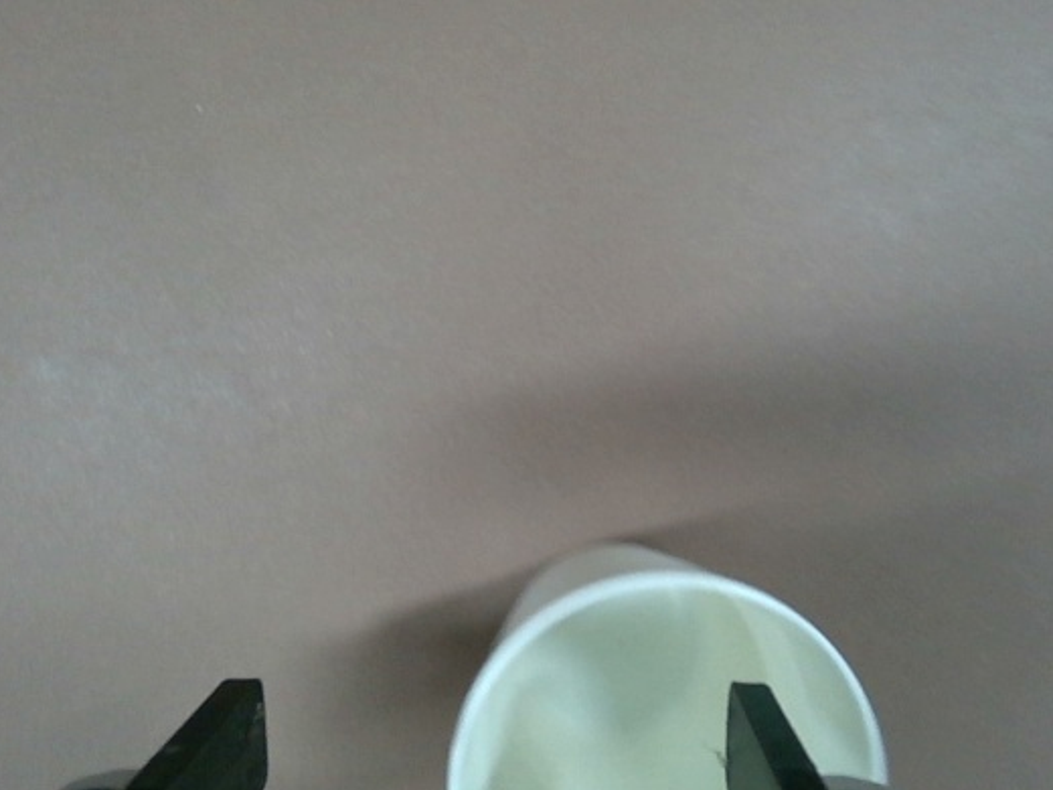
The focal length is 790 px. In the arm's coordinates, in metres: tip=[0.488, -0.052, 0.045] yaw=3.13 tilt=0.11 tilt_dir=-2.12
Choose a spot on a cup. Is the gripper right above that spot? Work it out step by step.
Cup: at (590, 738)
Going straight down, the gripper lands at: (495, 724)
Gap right in the picture ~ 0.024 m
Gap up in the picture ~ -0.023 m
Picture right, in the arm's axes = (cos(yaw), sin(yaw)) = (cos(3.13), sin(3.13)) = (-1.000, 0.012)
Picture up, in the arm's axes = (-sin(yaw), cos(yaw)) = (-0.012, -1.000)
Move = gap right * picture right + gap up * picture up = 0.024 * (-1.000, 0.012) + (-0.023) * (-0.012, -1.000) = (-0.024, 0.023) m
New position = tip + move = (0.488, -0.052) + (-0.024, 0.023) = (0.464, -0.029) m
Distance to move = sqrt((-0.024)**2 + 0.023**2) = 0.033 m
Lined up (within 0.02 m)? 0.033 >= 0.02, so no
